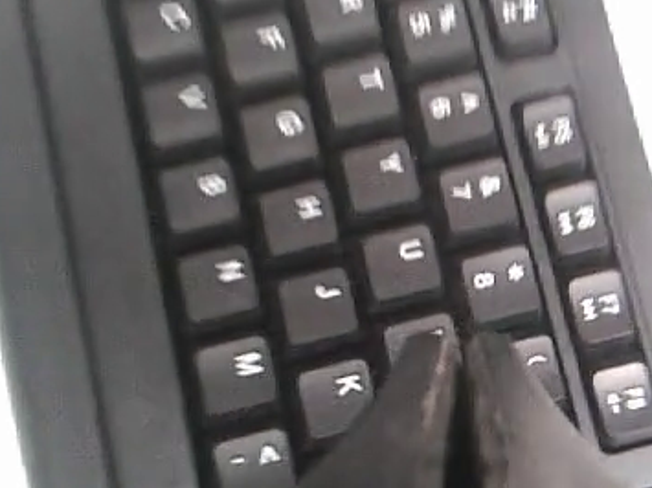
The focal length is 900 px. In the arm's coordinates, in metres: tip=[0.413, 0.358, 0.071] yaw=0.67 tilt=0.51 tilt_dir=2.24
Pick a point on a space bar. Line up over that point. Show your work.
Space bar: pixel (142, 400)
Going straight down, the gripper lands at: (447, 411)
Offset right in the image: about -0.062 m
Offset up in the image: about 0.001 m
Image right, in the arm's axes = (cos(yaw), sin(yaw)) = (cos(0.67), sin(0.67)) = (0.784, 0.621)
Image up, in the arm's axes = (-sin(yaw), cos(yaw)) = (-0.621, 0.784)
Move = offset right * image right + offset up * image up = -0.062 * (0.784, 0.621) + 0.001 * (-0.621, 0.784) = (-0.049, -0.038) m
Target = tip + move = (0.413, 0.358) + (-0.049, -0.038) = (0.364, 0.320) m
Length of the move = sqrt((-0.049)^2 + (-0.038)^2) = 0.062 m
Lined up before the move (within 0.02 m)? 0.062 >= 0.02, so no
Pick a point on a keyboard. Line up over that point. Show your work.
Keyboard: pixel (296, 98)
Going straight down, the gripper lands at: (447, 411)
Offset right in the image: about -0.034 m
Offset up in the image: about 0.065 m
Image right, in the arm's axes = (cos(yaw), sin(yaw)) = (cos(0.67), sin(0.67)) = (0.784, 0.621)
Image up, in the arm's axes = (-sin(yaw), cos(yaw)) = (-0.621, 0.784)
Move = offset right * image right + offset up * image up = -0.034 * (0.784, 0.621) + 0.065 * (-0.621, 0.784) = (-0.067, 0.030) m
Target = tip + move = (0.413, 0.358) + (-0.067, 0.030) = (0.346, 0.388) m
Length of the move = sqrt((-0.067)^2 + 0.030^2) = 0.073 m
Lined up before the move (within 0.02 m)? 0.073 >= 0.02, so no
